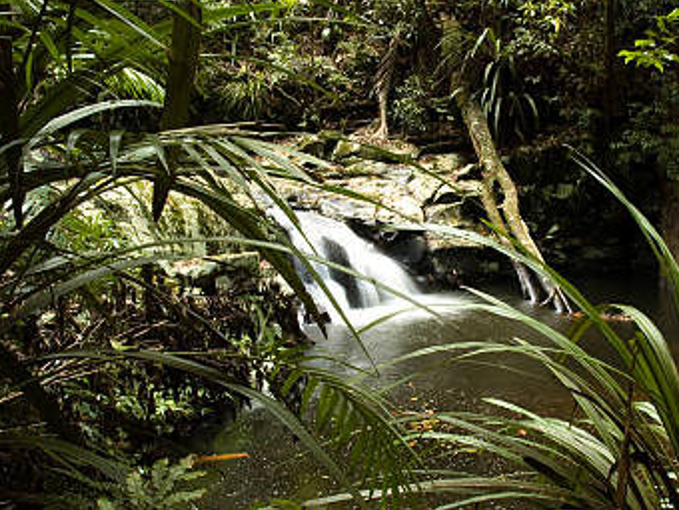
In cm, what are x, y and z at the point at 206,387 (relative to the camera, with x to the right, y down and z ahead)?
(-49, 50, 260)

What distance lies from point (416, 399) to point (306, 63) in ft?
23.1

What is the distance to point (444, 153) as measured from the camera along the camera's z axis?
8070mm

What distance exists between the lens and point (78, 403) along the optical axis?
5.78 feet

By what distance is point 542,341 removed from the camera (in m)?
5.36

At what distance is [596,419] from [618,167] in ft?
23.4

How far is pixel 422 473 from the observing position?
1122mm

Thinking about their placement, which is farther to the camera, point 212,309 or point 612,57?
point 612,57

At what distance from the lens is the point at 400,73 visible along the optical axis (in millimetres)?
9353

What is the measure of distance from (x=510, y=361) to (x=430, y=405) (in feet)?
3.33

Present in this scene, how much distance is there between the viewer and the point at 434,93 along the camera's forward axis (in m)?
8.64

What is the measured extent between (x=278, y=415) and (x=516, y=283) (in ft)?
21.2

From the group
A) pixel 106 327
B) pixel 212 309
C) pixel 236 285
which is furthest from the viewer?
pixel 236 285

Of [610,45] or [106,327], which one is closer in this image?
[106,327]

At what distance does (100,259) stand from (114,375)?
0.97 metres

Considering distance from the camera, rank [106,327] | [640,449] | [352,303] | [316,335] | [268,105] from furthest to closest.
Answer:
1. [268,105]
2. [352,303]
3. [316,335]
4. [106,327]
5. [640,449]

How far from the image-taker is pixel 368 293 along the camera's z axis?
6.46 m

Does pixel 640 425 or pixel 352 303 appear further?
pixel 352 303

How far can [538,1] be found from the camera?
7759 mm

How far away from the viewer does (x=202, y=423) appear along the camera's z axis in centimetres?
314

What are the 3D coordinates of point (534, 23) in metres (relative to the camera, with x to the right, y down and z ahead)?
(2.26, -2.69, 7.65)

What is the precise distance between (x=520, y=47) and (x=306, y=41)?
13.0 feet

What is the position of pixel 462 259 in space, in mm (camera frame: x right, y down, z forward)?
(1301, 42, 6983)
